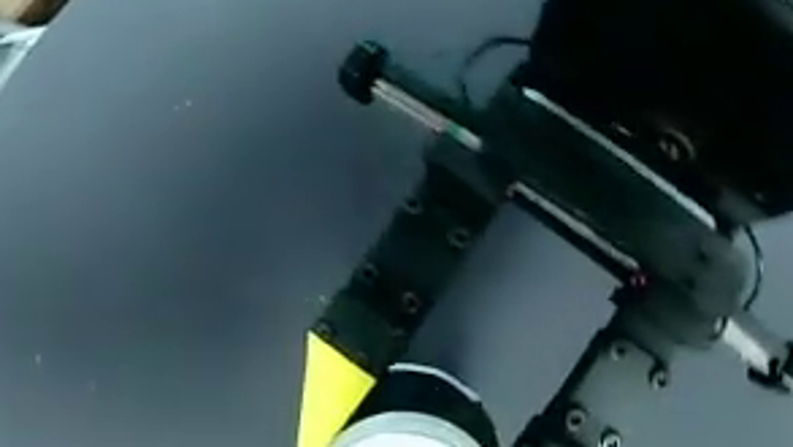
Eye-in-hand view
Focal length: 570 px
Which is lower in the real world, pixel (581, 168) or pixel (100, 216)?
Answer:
pixel (100, 216)
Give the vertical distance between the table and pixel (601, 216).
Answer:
18.4 cm
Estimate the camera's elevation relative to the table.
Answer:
30.2 cm
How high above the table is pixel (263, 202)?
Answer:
0.0 cm
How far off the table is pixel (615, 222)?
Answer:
18.4 cm
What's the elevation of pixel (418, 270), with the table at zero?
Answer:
17.0 cm
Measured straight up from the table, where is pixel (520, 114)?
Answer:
18.8 cm
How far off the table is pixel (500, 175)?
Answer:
18.0 cm
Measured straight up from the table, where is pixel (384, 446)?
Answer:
20.3 cm
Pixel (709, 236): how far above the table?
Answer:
18.7 cm
